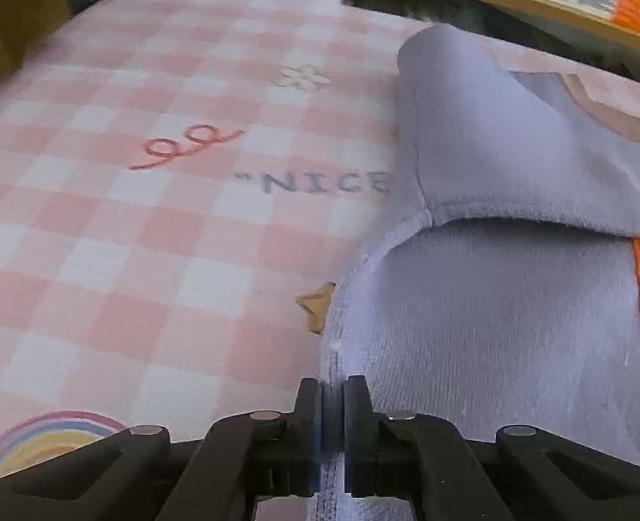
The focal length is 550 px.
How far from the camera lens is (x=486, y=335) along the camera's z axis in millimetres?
184

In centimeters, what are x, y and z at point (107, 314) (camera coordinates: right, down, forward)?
(-8.0, 2.0, 19.5)

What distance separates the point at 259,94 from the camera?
318mm

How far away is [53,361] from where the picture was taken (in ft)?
0.58

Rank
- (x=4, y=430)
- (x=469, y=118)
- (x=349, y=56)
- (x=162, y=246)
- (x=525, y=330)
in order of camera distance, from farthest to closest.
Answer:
(x=349, y=56) > (x=469, y=118) > (x=162, y=246) > (x=525, y=330) > (x=4, y=430)

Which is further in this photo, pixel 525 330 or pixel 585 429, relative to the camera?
pixel 525 330

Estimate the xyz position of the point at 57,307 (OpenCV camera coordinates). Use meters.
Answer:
(-0.101, 0.018, 0.194)

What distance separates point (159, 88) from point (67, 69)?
0.08 metres

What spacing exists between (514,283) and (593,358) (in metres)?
0.04

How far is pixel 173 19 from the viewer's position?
1.291ft

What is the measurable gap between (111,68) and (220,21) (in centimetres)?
10.7

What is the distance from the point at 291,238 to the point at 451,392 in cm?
9.9

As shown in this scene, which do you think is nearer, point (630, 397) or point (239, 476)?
point (239, 476)

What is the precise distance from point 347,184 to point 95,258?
12.2 cm

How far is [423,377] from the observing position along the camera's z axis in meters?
0.17

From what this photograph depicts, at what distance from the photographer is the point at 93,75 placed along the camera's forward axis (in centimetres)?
32.2

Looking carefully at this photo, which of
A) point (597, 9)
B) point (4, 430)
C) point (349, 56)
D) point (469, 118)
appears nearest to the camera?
point (4, 430)

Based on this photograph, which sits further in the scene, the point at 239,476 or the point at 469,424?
the point at 469,424

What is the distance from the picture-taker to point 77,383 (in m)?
0.17

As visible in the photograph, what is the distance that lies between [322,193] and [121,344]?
11.8 cm

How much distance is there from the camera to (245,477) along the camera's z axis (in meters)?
0.08

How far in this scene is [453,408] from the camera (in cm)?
16.5

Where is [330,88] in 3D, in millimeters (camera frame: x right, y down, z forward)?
(6, -107, 331)
